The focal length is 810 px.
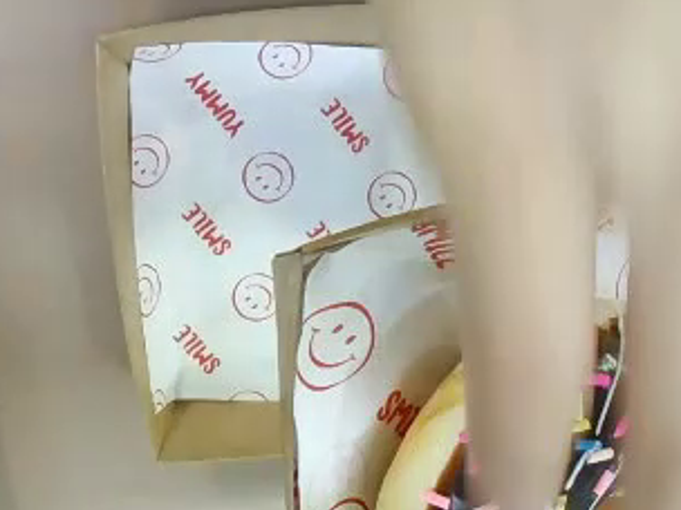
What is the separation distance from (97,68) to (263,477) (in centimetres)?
16.5

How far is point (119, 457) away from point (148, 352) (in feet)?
0.145

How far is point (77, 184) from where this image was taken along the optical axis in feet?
0.883

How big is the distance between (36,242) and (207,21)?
0.097 metres

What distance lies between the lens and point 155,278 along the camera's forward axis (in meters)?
0.281

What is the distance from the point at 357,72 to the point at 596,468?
6.64 inches

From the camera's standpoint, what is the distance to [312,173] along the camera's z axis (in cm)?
28.3

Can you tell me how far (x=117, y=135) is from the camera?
0.267 meters

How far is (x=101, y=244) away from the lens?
0.275m

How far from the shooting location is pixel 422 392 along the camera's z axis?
14.3 cm

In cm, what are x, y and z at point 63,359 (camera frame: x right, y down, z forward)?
(-10.0, 3.7, 28.0)

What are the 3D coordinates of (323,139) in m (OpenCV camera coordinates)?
(-0.006, -0.040, 0.281)

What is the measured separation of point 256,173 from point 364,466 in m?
0.155

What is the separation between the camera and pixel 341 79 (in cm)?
27.6

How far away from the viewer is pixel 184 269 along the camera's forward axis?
11.09 inches

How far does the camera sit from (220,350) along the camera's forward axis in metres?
0.290

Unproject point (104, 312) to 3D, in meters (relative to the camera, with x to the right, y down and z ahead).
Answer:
(-0.084, 0.019, 0.280)

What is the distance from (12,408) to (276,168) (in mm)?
132
